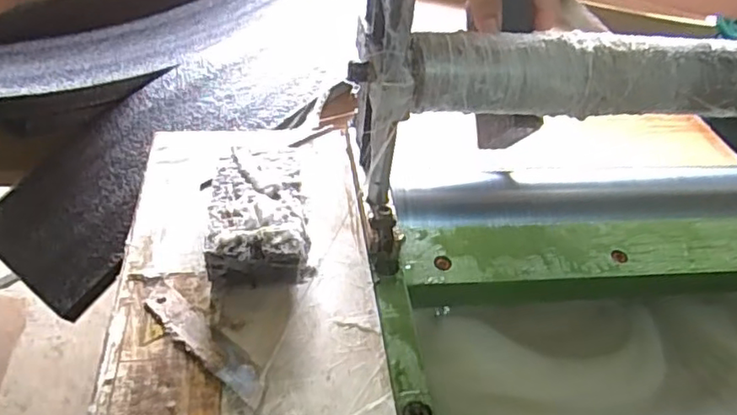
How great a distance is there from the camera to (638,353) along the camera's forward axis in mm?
417

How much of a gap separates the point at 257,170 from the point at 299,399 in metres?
0.154

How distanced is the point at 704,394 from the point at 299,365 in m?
0.268

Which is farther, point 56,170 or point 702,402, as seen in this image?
point 56,170

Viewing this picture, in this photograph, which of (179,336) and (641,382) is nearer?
(179,336)

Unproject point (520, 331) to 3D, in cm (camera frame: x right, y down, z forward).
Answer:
(10.7, 8.7, 42.6)

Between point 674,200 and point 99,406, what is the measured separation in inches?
16.76

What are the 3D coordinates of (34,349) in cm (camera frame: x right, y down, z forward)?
(-72.8, 31.0, 135.3)

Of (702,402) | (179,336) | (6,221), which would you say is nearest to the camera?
(179,336)

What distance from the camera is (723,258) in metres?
0.431

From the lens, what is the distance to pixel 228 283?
1.168ft

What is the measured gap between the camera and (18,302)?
1461mm

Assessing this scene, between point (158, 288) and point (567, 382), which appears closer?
point (158, 288)

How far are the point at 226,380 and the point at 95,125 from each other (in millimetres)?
359

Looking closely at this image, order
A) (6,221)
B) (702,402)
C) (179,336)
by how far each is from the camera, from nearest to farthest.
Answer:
(179,336), (702,402), (6,221)

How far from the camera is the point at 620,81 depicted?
37.6 centimetres

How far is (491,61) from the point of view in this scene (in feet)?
1.199

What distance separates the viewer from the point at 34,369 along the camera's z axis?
1324mm

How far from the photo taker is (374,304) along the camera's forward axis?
0.356m

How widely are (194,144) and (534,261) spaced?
26.5 centimetres

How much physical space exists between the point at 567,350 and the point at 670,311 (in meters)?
0.094

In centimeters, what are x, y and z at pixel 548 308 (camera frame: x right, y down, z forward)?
(13.1, 7.3, 44.1)

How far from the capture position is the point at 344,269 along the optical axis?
0.374 metres
